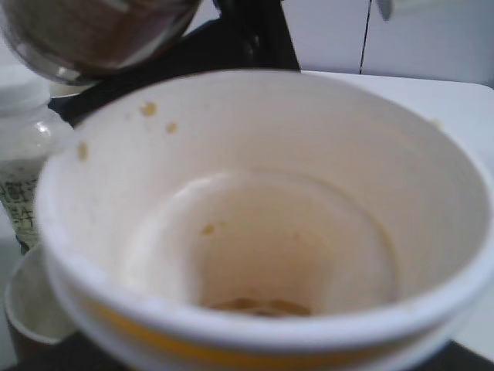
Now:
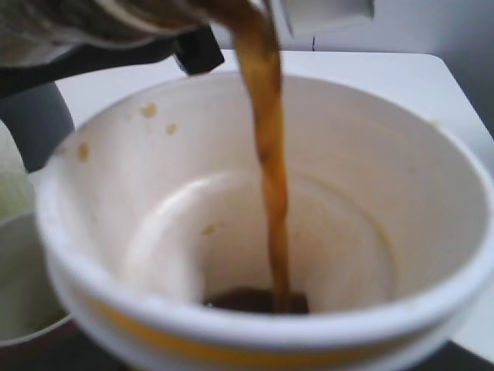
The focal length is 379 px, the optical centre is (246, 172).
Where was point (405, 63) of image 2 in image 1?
[455, 92]
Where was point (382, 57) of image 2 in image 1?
[431, 84]
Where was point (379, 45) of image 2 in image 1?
[428, 72]
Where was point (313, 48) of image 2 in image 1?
[361, 70]
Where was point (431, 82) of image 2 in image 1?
[483, 113]
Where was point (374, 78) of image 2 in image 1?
[422, 105]
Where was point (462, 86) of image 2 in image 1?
out of view
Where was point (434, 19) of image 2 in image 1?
[488, 49]
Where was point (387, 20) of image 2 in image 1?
[438, 47]
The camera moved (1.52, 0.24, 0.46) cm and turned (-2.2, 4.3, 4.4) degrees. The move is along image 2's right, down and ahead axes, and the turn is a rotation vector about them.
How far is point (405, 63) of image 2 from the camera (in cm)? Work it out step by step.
Match in image 1: (455, 92)
Lens distortion: small
With the camera's turn undone = (455, 92) rotated by (2.2, -4.3, -4.4) degrees = (414, 66)
Shift in x = 414 - 405 = 9 px, too small to triangulate
Depth ≈ 58.1 cm
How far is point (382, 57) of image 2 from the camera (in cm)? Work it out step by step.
Match in image 1: (431, 84)
Lens distortion: small
With the camera's turn undone = (431, 84) rotated by (2.2, -4.3, -4.4) degrees = (391, 59)
Shift in x = 391 - 382 = 9 px, too small to triangulate
Depth ≈ 59.9 cm
